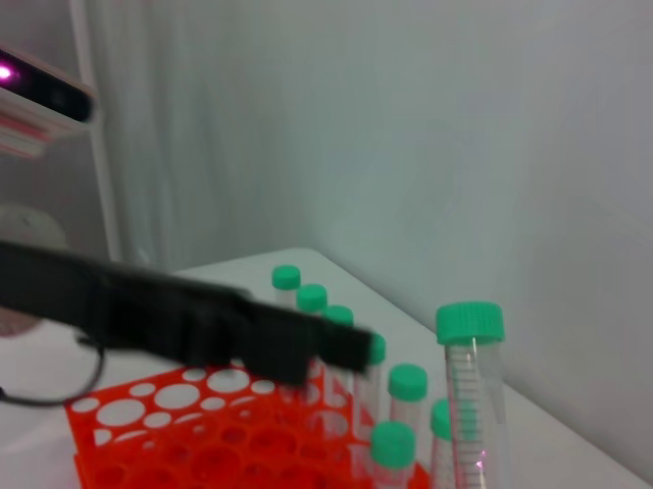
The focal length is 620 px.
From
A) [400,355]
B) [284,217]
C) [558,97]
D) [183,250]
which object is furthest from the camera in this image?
[183,250]

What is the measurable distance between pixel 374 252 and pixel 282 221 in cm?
22.2

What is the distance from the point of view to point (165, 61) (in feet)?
3.537

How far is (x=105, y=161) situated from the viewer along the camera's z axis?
1.117m

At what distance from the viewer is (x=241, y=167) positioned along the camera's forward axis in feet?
3.300

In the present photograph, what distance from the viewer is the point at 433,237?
660mm

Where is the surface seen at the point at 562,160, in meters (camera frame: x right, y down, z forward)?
(0.188, -0.070, 0.510)

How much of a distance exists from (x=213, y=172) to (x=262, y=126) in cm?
16.7

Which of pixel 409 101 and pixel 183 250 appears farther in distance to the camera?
pixel 183 250

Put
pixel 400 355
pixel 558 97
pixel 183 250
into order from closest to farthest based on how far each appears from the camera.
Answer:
pixel 558 97, pixel 400 355, pixel 183 250

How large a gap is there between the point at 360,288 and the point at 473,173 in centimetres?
24.0

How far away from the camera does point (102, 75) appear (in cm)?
109.6

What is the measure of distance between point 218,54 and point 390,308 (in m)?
0.510

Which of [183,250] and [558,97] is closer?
[558,97]

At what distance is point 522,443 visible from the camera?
52.8 centimetres

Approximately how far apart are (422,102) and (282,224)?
14.30 inches

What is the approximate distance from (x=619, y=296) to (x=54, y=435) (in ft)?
1.528

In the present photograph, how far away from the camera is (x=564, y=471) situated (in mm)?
500

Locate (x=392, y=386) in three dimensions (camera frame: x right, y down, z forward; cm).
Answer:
(3.7, 8.8, 38.7)

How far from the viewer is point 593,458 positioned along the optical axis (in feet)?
1.690

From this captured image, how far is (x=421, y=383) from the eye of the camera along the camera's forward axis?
0.384 metres

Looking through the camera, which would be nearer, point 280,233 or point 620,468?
point 620,468

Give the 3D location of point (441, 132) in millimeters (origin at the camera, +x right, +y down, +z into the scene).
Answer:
(108, -113, 617)
